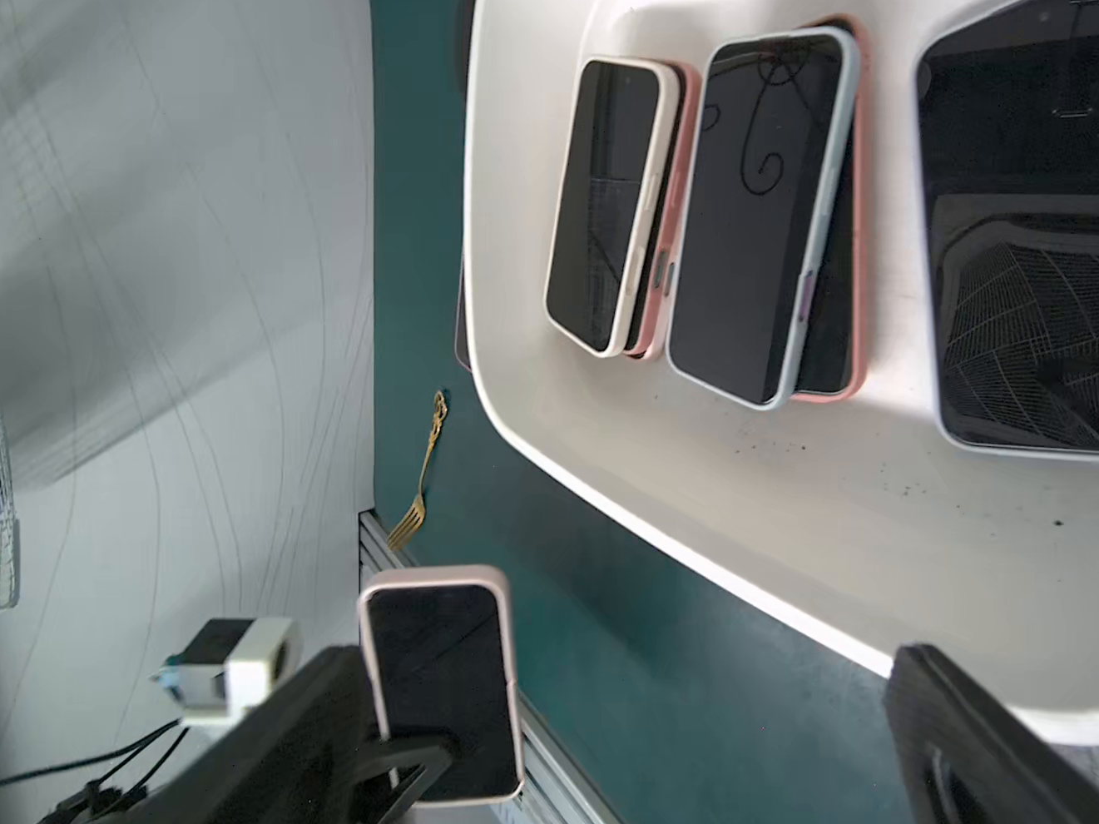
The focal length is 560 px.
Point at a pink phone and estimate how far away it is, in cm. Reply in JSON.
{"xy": [434, 613], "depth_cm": 29.5}
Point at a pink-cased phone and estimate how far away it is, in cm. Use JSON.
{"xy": [650, 339], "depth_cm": 32.2}
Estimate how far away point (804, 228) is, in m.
0.228
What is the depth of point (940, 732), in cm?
8.5
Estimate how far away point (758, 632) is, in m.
0.306
